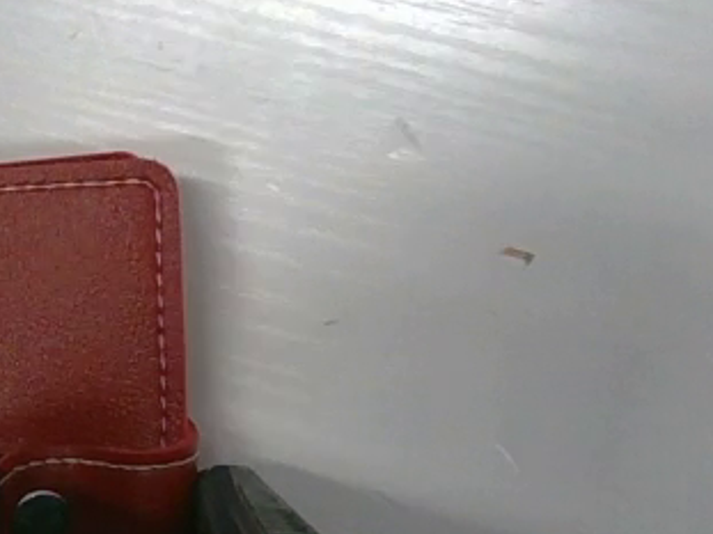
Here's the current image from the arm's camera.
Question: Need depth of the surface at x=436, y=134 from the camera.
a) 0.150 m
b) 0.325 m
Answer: a)

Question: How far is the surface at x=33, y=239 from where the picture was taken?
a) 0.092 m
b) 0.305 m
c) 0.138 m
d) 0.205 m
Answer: c)

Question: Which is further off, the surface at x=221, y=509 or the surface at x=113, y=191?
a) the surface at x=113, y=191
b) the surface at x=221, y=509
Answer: a)

